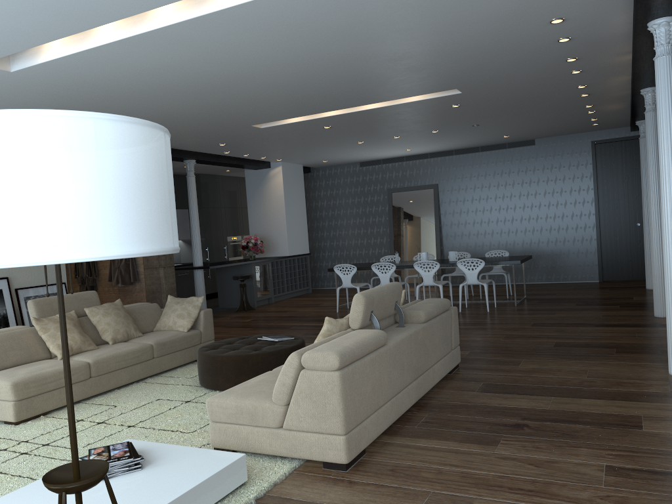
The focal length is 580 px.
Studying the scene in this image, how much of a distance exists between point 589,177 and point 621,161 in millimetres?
641

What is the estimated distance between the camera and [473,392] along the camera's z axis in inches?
187

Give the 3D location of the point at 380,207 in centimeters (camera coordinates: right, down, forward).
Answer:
(106, -106, 1366)

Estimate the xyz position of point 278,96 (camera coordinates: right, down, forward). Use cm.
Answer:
(-66, -180, 672)

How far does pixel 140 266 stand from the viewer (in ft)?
31.6

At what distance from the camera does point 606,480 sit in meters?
3.02

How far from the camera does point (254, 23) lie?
438 cm

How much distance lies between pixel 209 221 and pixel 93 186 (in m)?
12.7

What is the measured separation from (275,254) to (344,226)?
6.85 feet

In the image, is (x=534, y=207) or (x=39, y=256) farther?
(x=534, y=207)

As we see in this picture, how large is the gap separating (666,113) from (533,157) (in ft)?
24.8

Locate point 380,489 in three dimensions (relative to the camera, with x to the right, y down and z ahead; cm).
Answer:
(24, 127, 310)

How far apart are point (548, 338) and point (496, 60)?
3120 mm

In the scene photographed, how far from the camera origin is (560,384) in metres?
4.79

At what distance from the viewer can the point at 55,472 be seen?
69.1 inches

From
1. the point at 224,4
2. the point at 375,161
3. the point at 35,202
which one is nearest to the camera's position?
the point at 35,202

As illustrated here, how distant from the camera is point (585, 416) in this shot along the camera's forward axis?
3985 mm

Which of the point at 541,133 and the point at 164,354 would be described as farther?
the point at 541,133

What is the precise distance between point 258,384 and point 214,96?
3.79 meters

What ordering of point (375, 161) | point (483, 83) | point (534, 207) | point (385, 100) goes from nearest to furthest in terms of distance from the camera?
point (483, 83) < point (385, 100) < point (534, 207) < point (375, 161)

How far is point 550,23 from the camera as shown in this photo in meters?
4.88

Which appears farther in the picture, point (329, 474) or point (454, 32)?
point (454, 32)

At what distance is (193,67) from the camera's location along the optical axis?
5.37 m
